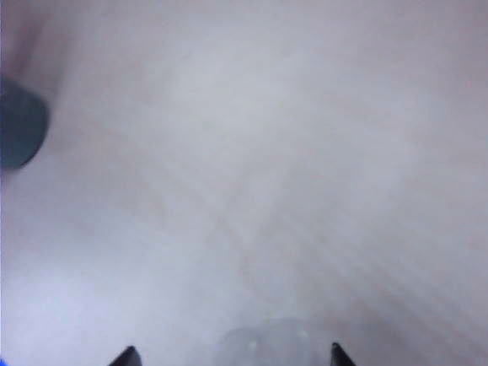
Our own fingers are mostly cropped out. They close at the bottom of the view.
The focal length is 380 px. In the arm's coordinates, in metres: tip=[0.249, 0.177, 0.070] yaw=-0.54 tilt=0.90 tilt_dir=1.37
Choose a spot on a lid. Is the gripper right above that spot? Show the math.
Lid: at (263, 362)
Going straight down, the gripper lands at: (297, 340)
Gap right in the picture ≈ -0.014 m
Gap up in the picture ≈ -0.008 m
Picture right, in the arm's axes = (cos(yaw), sin(yaw)) = (cos(-0.54), sin(-0.54)) = (0.858, -0.514)
Picture up, in the arm's axes = (-sin(yaw), cos(yaw)) = (0.514, 0.858)
Move = gap right × picture right + gap up × picture up = -0.014 × (0.858, -0.514) + (-0.008) × (0.514, 0.858) = (-0.016, 0.000) m
Target = tip + move = (0.249, 0.177) + (-0.016, 0.000) = (0.233, 0.177) m
Distance to move = √((-0.016)² + 0.000²) = 0.016 m
Lined up (within 0.02 m)? 0.016 < 0.02, so yes
